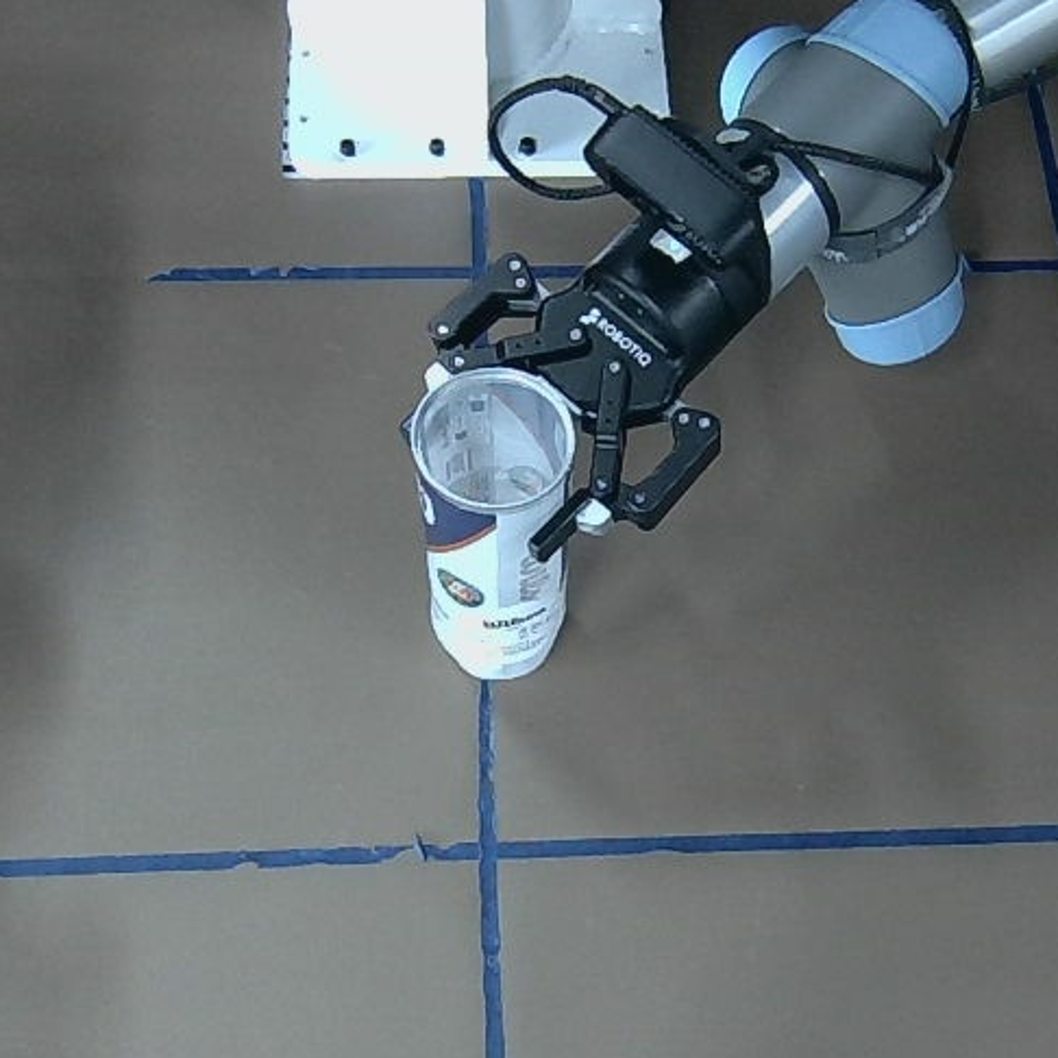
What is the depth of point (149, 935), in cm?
80.7
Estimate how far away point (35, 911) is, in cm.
81.3
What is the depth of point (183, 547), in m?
0.90
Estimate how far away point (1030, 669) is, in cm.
89.6
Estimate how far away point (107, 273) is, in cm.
98.3
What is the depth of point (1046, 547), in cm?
92.7
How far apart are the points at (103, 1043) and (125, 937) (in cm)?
5.7
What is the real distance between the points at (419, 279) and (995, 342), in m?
0.38
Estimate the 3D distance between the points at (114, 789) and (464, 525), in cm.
28.1
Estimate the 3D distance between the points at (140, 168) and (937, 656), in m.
0.62
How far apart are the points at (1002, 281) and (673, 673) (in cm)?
37.4
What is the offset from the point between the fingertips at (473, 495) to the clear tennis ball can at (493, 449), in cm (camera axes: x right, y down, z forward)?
0.6, -3.0, 5.4
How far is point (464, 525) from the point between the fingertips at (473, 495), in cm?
1.9
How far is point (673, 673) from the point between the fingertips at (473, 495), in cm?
21.1
